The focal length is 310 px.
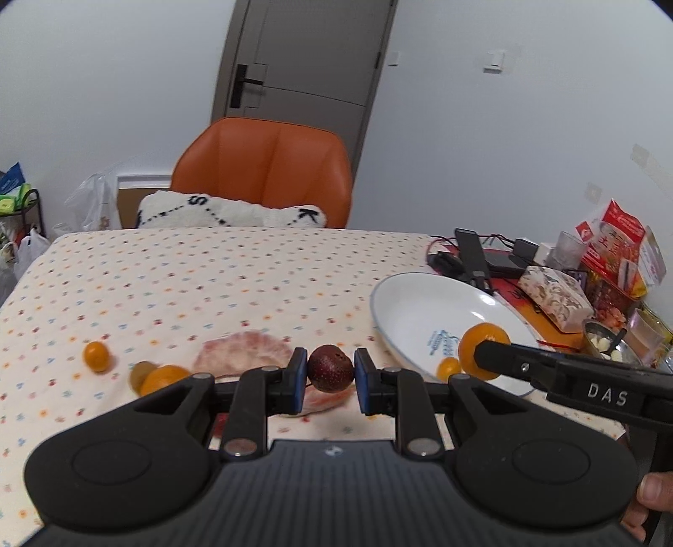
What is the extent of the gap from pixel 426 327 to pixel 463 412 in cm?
28.3

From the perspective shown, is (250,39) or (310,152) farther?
(250,39)

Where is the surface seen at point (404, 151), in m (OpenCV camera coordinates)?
(0.356, -0.652, 1.448)

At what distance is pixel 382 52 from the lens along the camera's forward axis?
1473 millimetres

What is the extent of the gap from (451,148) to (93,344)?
52.78 inches

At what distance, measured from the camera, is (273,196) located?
818mm

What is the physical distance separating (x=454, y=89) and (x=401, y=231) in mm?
741

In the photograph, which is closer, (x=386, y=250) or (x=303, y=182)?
(x=386, y=250)

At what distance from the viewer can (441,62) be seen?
3.689 feet

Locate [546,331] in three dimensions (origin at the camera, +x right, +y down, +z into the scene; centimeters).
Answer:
(34.7, 8.2, 42.0)

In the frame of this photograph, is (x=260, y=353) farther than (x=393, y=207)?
No

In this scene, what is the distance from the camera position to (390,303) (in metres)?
0.348

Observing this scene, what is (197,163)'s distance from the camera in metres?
0.726

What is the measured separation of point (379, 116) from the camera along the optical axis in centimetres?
160.7

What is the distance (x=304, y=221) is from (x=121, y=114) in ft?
4.248

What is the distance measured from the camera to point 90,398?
6.96 inches

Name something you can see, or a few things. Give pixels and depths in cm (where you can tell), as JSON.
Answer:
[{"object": "dotted tablecloth", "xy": [210, 286], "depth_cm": 34.2}, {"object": "dark red speckled fruit", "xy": [330, 368], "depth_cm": 14.0}, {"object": "white plate", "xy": [421, 303], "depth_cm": 37.6}, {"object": "tangerine", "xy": [162, 378]}, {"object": "brownish fruit", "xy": [141, 373], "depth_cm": 19.5}]

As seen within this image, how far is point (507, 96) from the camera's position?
0.870 meters
